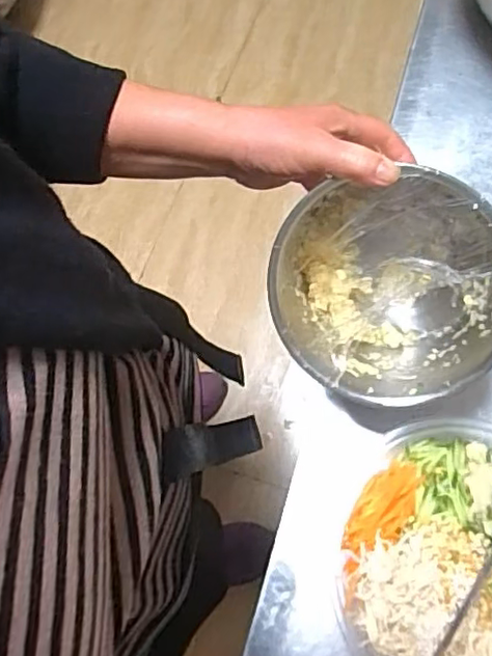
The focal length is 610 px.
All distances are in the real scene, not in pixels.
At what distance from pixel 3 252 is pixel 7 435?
0.221 ft

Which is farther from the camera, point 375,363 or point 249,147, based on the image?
point 375,363

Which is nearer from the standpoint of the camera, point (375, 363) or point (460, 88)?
point (375, 363)

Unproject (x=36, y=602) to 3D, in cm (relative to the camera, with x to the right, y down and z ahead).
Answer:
(-7.4, 9.5, 26.9)

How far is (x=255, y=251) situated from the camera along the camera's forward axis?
4.668 feet

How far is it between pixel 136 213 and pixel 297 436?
23.83 inches

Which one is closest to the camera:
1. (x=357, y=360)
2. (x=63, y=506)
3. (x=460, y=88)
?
(x=63, y=506)

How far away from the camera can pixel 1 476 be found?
250mm

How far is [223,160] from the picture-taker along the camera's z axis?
38.0 cm

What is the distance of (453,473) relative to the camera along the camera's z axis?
431 mm

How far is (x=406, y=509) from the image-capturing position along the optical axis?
0.443 m

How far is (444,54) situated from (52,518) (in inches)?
21.59

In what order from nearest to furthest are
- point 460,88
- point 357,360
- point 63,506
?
point 63,506, point 357,360, point 460,88

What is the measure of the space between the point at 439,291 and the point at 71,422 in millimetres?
281

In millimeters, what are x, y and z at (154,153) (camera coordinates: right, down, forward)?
(-59, -115, 391)

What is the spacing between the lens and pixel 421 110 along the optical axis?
57.3 centimetres

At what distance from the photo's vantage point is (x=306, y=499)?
1275mm

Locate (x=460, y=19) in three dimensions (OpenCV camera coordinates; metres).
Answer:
(0.229, -0.331, 0.583)

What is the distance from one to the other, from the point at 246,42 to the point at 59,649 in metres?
1.633

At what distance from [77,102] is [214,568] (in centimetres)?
87.8

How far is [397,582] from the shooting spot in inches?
16.52

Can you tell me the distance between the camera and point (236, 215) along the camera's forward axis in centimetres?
144.3
